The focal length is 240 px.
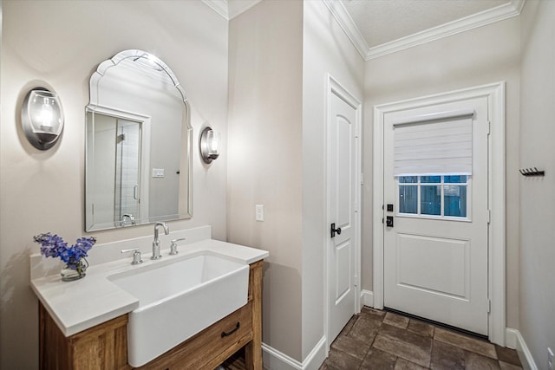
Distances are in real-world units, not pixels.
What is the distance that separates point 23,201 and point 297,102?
153 centimetres

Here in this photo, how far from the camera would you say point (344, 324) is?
227cm

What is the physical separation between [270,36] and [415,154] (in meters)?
1.75

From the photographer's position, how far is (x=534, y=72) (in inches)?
65.1

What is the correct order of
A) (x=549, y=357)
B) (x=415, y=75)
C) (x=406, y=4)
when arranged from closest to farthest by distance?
(x=549, y=357), (x=406, y=4), (x=415, y=75)

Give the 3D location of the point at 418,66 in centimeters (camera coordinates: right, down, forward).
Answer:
(141, -119, 243)

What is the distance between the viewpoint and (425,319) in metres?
2.39

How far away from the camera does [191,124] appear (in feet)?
5.93

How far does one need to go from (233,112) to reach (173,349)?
1.66 metres

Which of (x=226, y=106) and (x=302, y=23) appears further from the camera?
(x=226, y=106)

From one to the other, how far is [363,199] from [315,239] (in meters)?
1.16

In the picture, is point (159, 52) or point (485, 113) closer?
point (159, 52)

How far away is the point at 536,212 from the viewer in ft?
5.15

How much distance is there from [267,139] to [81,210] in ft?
3.93

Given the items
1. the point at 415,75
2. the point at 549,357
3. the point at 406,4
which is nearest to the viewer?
the point at 549,357

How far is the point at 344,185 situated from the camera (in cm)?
227

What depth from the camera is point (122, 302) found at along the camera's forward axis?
0.89 m

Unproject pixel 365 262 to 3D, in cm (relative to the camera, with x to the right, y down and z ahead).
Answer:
(98, 87, 270)

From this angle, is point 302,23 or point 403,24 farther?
point 403,24

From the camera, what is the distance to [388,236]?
8.50 feet

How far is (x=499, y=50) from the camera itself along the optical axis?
208 cm

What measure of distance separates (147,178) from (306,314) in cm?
140

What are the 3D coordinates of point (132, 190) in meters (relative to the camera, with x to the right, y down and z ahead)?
(-0.89, 0.03, 1.48)
